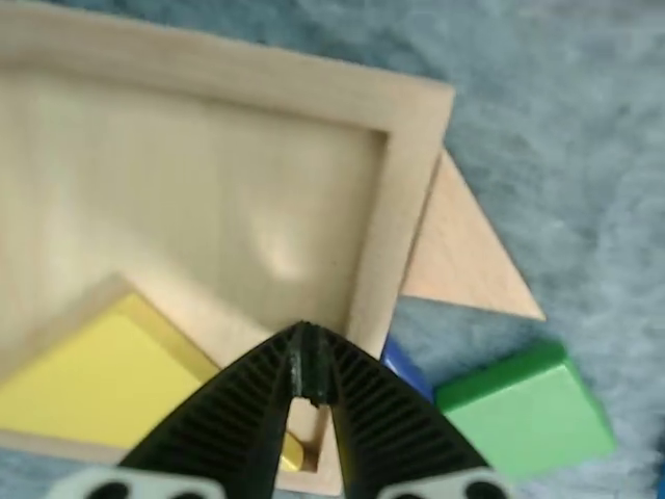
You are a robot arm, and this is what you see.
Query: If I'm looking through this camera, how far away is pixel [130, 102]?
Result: 3.8 in
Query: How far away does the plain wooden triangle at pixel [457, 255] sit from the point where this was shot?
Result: 4.2 in
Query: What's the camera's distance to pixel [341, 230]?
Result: 4.2 in
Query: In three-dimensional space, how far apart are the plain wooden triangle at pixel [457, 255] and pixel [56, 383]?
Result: 4.3 in
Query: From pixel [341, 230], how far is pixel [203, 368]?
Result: 2.1 in
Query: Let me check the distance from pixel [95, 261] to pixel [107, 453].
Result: 2.4 in
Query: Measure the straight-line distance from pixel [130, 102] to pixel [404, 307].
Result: 3.0 in
